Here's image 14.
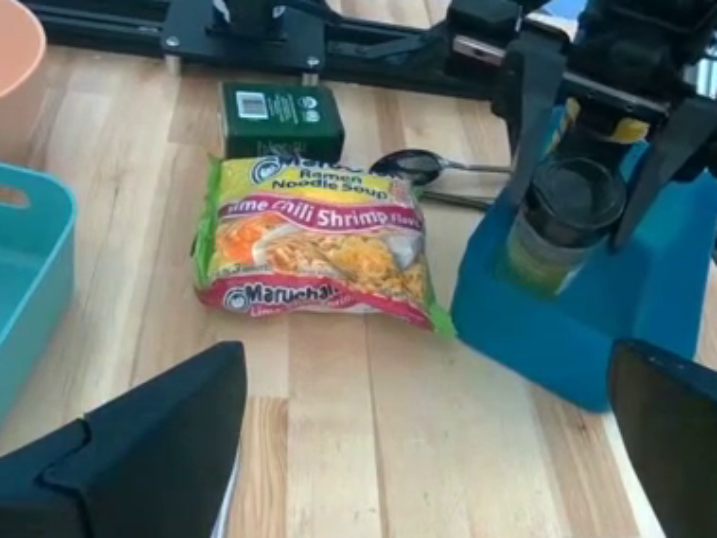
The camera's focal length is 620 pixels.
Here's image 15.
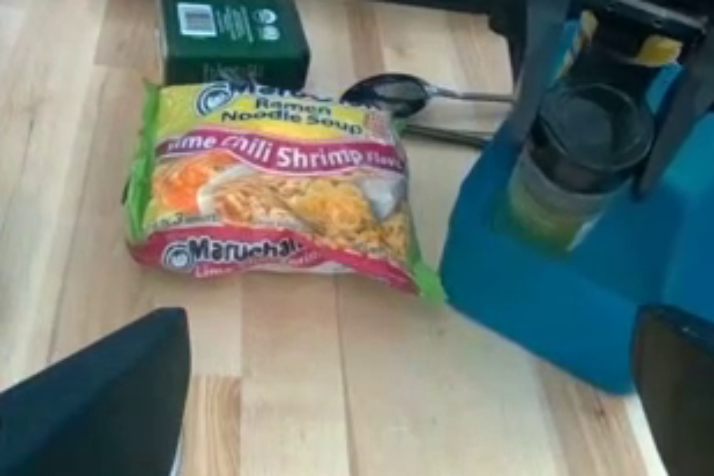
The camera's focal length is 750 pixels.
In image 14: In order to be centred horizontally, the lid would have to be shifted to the left.
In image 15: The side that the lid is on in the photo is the right.
